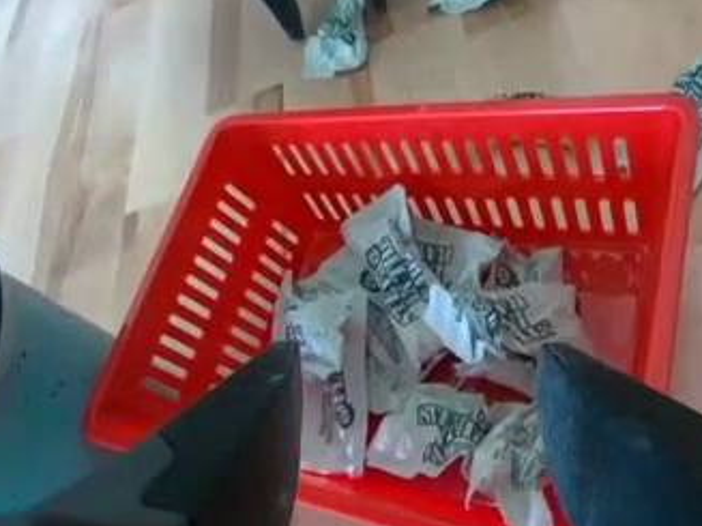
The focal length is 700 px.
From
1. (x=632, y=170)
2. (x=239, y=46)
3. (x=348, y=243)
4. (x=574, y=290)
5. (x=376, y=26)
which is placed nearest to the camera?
(x=632, y=170)

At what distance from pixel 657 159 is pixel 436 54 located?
13.6 centimetres

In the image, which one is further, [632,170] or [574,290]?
[574,290]

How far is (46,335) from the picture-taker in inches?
7.88

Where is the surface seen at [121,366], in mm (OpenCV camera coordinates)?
(-68, 30, 206)

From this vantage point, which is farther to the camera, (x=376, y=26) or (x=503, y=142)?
(x=376, y=26)

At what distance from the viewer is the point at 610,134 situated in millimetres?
177

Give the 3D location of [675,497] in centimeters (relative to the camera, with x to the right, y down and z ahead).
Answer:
(3.2, 2.3, 6.8)

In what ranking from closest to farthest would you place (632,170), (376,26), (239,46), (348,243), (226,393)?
(226,393)
(632,170)
(348,243)
(376,26)
(239,46)

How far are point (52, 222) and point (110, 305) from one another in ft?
0.258

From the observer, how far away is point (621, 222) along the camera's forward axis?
203mm

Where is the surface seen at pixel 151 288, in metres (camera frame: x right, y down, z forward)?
(-0.062, 0.008, 0.215)

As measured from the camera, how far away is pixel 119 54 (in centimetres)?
40.4

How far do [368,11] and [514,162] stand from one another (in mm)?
156

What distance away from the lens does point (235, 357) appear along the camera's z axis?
23.9 centimetres

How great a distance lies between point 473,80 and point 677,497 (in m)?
0.227

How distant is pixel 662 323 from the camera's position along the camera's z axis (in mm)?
142

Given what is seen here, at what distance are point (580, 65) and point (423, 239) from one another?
94 millimetres

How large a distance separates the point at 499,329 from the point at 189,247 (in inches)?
4.02

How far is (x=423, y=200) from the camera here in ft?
0.744

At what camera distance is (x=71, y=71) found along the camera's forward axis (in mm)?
420

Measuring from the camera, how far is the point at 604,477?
8.3 centimetres

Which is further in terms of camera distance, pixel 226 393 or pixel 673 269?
pixel 673 269
